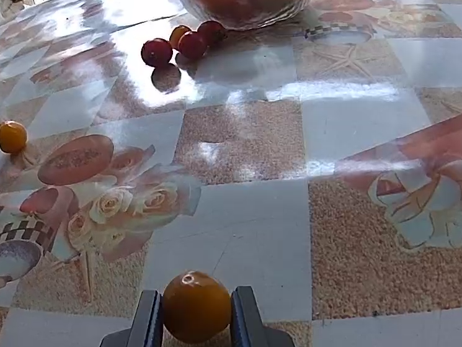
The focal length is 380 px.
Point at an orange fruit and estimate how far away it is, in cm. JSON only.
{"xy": [195, 299], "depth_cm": 11.1}
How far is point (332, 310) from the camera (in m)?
0.12
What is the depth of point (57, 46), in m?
0.38
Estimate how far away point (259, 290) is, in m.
0.13
